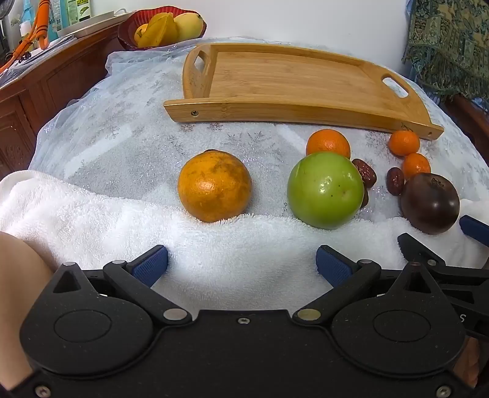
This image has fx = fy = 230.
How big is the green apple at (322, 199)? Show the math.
Real size: about 5.6 cm
Opposite edges: (314, 227), (336, 153)
Size in pixels = sqrt((336 - 314)^2 + (227 - 153)^2) = 77 px
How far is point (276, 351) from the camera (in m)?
0.045
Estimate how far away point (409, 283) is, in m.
0.070
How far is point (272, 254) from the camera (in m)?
0.148
